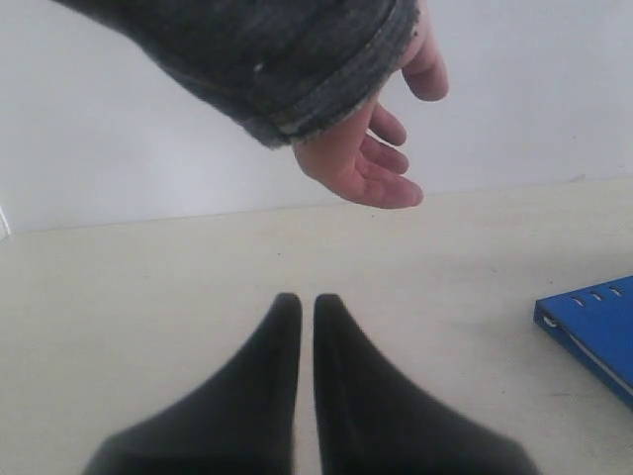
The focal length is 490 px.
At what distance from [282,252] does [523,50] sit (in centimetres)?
39.7

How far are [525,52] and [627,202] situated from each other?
231 millimetres

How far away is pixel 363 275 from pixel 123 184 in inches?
13.90

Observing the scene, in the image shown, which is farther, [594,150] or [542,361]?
[594,150]

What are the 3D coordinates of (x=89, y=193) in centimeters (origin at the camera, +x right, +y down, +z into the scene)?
(-30.2, -3.0, 65.9)

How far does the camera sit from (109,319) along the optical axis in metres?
0.491

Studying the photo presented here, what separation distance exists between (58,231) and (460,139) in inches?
22.62

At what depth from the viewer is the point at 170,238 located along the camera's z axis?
64.4cm

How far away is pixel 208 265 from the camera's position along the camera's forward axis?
57.1cm

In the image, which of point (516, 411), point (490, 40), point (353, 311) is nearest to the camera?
point (516, 411)

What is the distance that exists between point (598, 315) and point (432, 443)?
42.0 cm

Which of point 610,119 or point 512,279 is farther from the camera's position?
point 610,119

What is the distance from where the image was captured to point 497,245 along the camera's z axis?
0.559m

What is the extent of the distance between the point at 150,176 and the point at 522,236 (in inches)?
18.74

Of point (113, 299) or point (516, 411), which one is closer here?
point (516, 411)

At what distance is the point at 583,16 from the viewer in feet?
1.997

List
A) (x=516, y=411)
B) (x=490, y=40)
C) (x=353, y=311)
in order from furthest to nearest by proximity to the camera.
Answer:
(x=490, y=40) → (x=353, y=311) → (x=516, y=411)

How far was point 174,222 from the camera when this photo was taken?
0.691 m

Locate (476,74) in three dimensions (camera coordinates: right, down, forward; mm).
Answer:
(208, -181, 631)

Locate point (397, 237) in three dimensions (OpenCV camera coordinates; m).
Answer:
(0.101, 0.027, 0.593)

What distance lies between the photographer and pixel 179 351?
0.437 meters

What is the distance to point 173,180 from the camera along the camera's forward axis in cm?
65.9

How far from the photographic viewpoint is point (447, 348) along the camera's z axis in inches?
16.20
